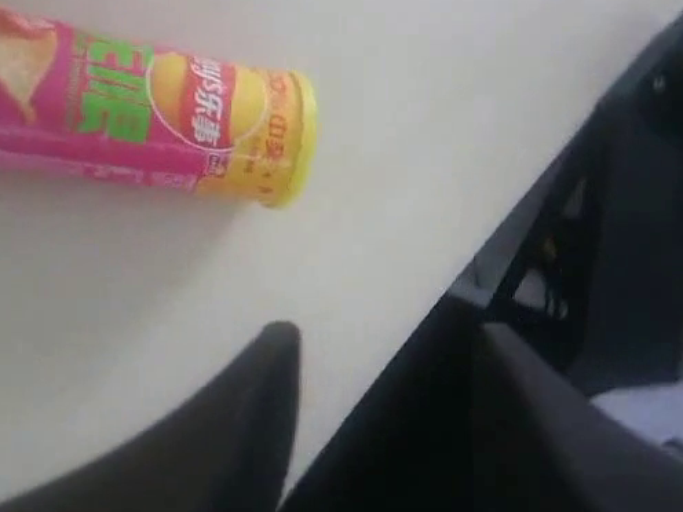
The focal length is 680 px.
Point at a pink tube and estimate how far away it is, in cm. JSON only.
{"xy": [132, 119], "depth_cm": 28.7}
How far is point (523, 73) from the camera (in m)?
0.47
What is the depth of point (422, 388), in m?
0.40
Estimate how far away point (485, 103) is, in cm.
44.8
